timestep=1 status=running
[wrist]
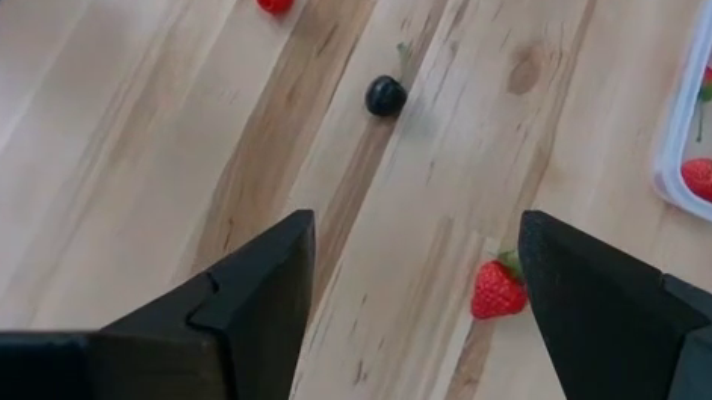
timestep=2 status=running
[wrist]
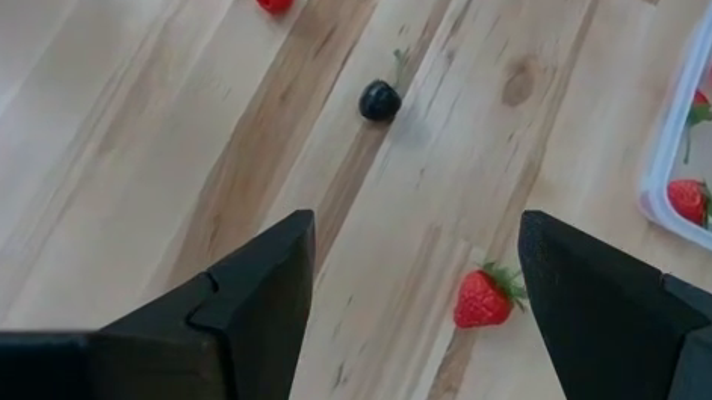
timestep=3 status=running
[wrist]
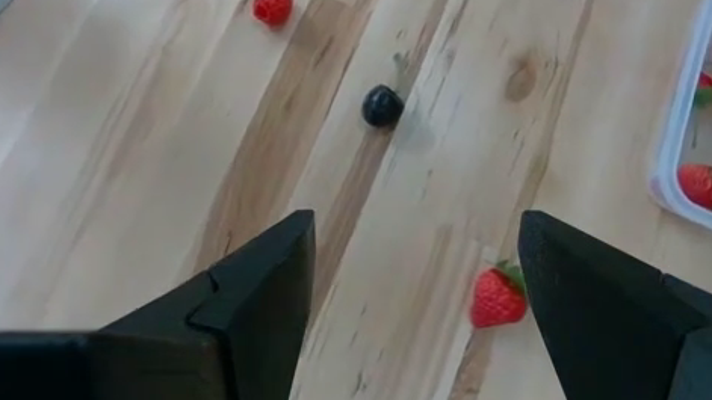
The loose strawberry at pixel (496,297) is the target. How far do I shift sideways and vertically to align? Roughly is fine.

Right: 5 centimeters and down: 11 centimeters

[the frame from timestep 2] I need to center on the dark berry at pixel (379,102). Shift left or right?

Left

